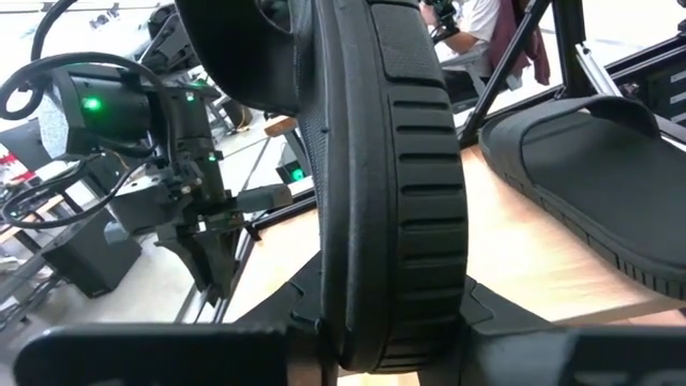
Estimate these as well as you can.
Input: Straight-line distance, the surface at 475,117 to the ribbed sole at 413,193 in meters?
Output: Taking depth into account, the surface at 475,117 and the ribbed sole at 413,193 are 0.69 meters apart.
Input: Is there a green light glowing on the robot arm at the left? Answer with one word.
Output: Yes
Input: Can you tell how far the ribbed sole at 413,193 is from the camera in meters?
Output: The estimated depth of the ribbed sole at 413,193 from the camera is 0.06 meters.
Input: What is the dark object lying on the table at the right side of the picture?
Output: A black slide sandal
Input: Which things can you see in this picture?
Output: Two black slide sandals, a wooden tabletop, a black robot arm with a gripper, cables, a dark metal frame, and a person in the background.
